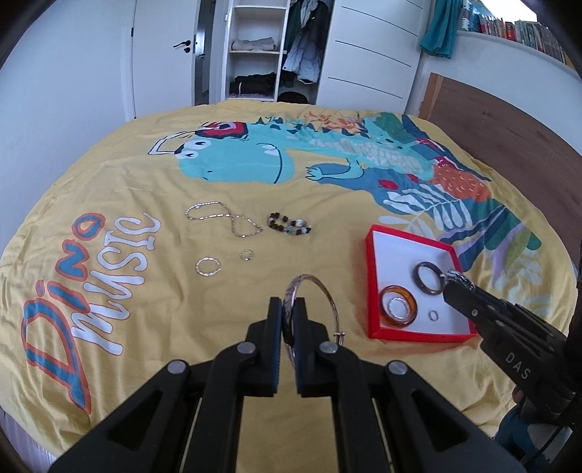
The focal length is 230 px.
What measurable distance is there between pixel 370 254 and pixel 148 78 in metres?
2.27

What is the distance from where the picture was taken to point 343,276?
35.4 centimetres

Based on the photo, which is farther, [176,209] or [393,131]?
[393,131]

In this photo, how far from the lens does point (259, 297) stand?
1.024 feet

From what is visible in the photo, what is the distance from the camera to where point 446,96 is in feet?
3.22

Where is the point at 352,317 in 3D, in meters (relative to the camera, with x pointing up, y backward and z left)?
(-0.115, -0.299, -0.088)

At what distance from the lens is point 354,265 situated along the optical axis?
0.37 metres

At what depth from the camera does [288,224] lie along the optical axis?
1.400 ft

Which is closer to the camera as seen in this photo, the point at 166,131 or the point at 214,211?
the point at 214,211

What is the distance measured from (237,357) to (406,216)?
1.737ft

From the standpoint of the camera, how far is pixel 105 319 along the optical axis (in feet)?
0.73

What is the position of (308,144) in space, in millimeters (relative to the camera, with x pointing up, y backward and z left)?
(309, -709, -60)

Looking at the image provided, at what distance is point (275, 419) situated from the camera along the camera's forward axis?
18.9 cm

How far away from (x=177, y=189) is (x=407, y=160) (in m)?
0.80

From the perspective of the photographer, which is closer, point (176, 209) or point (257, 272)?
point (257, 272)

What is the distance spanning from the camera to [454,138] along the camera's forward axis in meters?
1.01

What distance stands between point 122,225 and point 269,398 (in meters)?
0.40
